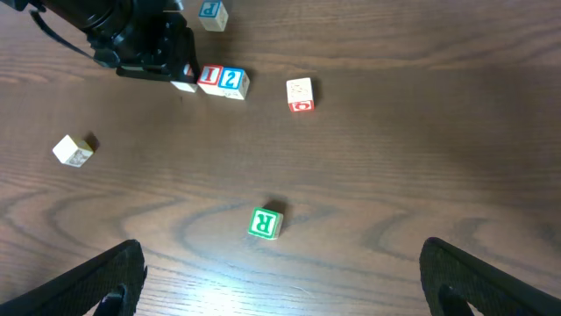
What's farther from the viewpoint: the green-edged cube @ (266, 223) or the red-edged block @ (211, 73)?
The red-edged block
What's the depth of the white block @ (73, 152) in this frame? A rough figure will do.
39 cm
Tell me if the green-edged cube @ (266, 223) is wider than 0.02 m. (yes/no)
Yes
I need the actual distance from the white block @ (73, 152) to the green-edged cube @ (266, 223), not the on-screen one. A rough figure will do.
29 cm
